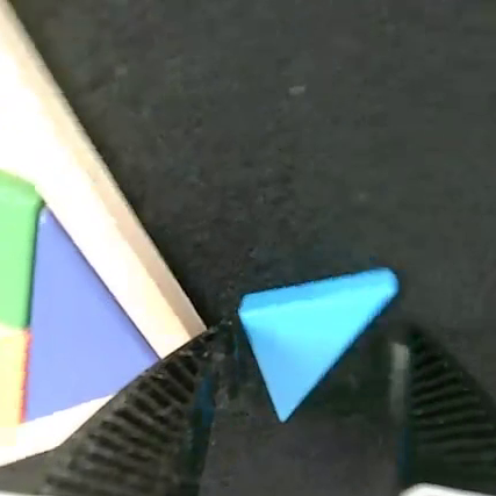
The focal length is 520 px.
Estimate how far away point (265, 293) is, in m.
0.125
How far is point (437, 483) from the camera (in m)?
0.084
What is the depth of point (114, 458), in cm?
8.9
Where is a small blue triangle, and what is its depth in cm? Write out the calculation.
Pixel: (301, 328)
Edge pixels: (272, 289), (343, 352)
Apparent size = sqrt((343 - 272)^2 + (352 - 289)^2) = 95 px
Real size: about 2.3 cm
Depth = focal length * real size / apparent size = 520 * 2.3 / 95 = 12.6 cm
